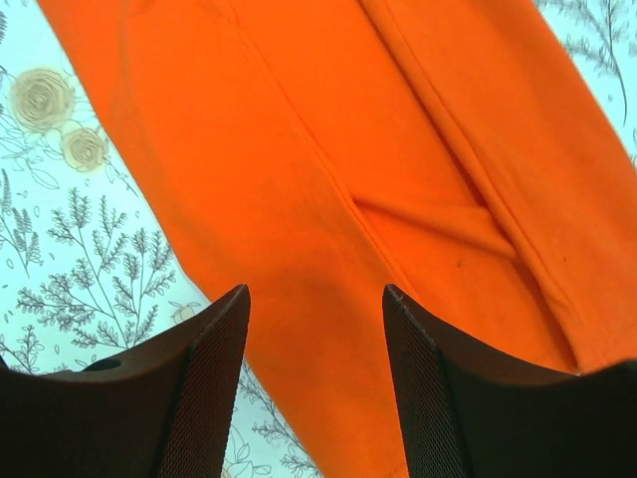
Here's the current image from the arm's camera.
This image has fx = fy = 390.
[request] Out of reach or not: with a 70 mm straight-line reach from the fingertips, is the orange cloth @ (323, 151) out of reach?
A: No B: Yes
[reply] B
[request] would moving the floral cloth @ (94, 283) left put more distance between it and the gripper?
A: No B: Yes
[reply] B
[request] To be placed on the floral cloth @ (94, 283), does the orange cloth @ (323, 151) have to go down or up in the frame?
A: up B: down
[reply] B
